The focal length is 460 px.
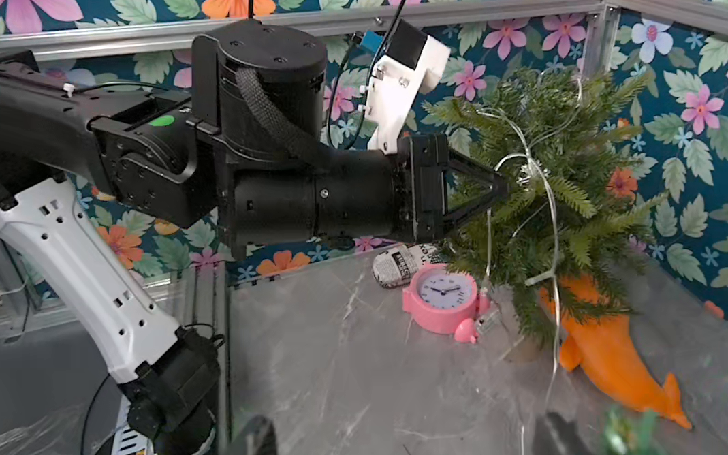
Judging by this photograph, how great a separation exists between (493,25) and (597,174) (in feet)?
1.242

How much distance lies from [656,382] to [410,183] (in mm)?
498

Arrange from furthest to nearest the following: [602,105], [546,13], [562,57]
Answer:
[562,57] → [546,13] → [602,105]

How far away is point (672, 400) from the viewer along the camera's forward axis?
1.881 feet

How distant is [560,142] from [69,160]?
419 millimetres

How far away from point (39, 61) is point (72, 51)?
0.039 m

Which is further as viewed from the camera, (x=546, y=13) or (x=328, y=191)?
(x=546, y=13)

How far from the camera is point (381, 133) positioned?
0.324 m

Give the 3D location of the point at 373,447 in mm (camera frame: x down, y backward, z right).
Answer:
(244, -582, 14)

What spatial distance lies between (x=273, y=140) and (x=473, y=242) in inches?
11.90

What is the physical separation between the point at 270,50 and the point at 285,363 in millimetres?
522

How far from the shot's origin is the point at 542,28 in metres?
0.778

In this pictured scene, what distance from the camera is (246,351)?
0.712m

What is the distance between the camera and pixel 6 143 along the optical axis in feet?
1.147

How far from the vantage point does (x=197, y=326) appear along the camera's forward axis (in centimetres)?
74.2

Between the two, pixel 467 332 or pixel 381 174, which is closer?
pixel 381 174

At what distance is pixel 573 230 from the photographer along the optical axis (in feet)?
1.625

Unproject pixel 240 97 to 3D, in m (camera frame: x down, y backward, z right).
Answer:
(-0.065, -0.241, -0.064)

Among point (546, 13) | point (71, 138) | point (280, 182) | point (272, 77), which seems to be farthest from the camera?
point (546, 13)

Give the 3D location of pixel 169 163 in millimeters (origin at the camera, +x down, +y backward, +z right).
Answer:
(-38, -282, -117)

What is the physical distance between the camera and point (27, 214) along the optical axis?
1.358 feet

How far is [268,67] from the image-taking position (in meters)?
0.231
